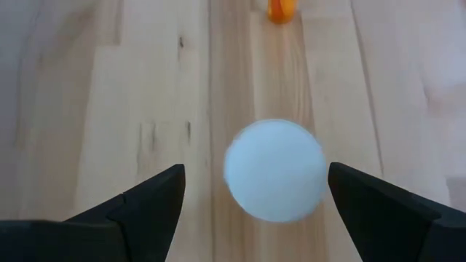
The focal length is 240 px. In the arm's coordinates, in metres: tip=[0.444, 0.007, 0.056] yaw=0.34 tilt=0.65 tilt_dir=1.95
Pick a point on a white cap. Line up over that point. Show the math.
White cap: pixel (274, 169)
Spot straight below the gripper: (257, 174)
Gap right in the picture ~ 0.007 m
Gap up in the picture ~ 0.002 m
Picture right, in the arm's axes = (cos(yaw), sin(yaw)) = (cos(0.34), sin(0.34)) = (0.943, 0.333)
Picture up, in the arm's axes = (-sin(yaw), cos(yaw)) = (-0.333, 0.943)
Move = gap right * picture right + gap up * picture up = 0.007 * (0.943, 0.333) + 0.002 * (-0.333, 0.943) = (0.006, 0.004) m
Target = tip + move = (0.444, 0.007) + (0.006, 0.004) = (0.450, 0.011) m
Distance to move = sqrt(0.006**2 + 0.004**2) = 0.007 m
Already lined up (within 0.02 m)? 0.007 < 0.02, so yes
